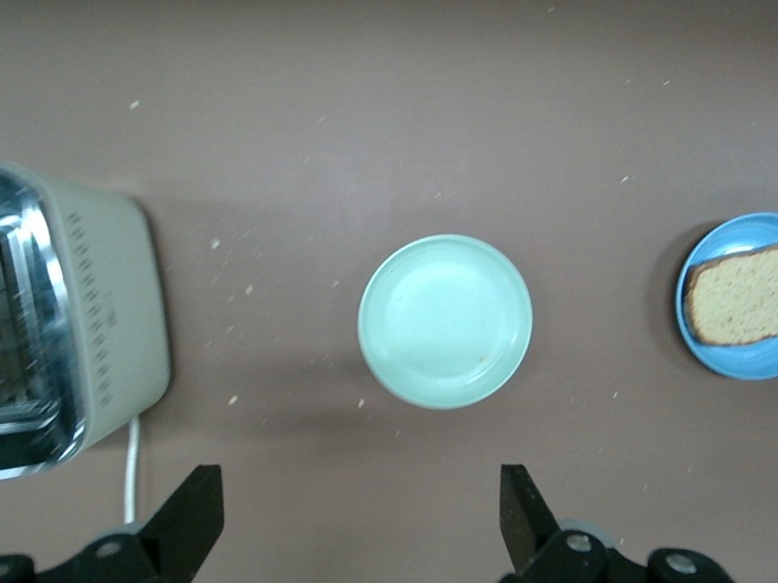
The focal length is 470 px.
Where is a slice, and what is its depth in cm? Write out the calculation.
Position in the image: (731, 304)
Edge pixels: (731, 255), (731, 344)
Apparent size = 344 − 255 = 89 px
True size ≈ 10.5 cm
Distance = focal length × true size ÷ apparent size = 470 × 10.5 ÷ 89 = 55.4 cm
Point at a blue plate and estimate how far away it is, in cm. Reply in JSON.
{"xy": [749, 231], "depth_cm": 55.8}
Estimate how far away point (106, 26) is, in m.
0.51
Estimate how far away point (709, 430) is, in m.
0.58
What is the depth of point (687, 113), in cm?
55.0
